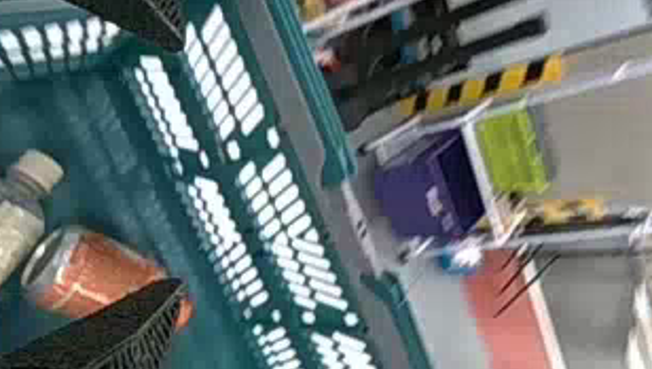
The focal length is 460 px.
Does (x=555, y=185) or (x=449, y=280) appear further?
(x=449, y=280)

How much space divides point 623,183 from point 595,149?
17.8cm

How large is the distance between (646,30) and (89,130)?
1.853 metres

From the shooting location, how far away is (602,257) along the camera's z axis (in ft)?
8.017

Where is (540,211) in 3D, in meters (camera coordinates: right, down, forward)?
(0.961, 0.119, 1.975)

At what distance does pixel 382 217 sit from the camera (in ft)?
6.744

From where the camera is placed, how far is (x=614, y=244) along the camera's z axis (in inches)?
94.04

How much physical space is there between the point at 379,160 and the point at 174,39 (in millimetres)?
1868

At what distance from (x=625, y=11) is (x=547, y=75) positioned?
34.9 centimetres

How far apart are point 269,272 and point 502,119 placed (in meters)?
1.474

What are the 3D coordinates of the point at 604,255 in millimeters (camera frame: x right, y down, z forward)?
(1532, 393, 2404)

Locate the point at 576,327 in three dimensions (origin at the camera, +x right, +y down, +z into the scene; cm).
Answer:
(144.4, 82.4, 254.4)

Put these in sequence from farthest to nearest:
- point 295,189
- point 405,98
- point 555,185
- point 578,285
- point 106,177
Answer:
point 578,285 > point 405,98 > point 555,185 > point 106,177 > point 295,189

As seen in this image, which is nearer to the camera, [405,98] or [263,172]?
[263,172]

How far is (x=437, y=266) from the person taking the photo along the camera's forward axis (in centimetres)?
247.6

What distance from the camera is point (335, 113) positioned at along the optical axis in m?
0.335

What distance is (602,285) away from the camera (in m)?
2.444

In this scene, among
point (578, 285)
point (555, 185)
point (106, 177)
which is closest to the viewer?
point (106, 177)

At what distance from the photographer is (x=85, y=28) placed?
348mm

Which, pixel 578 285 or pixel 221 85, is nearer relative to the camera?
pixel 221 85

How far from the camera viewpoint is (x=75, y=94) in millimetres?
444

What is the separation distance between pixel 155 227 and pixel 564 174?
1910 mm

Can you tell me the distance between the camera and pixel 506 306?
262.6 centimetres
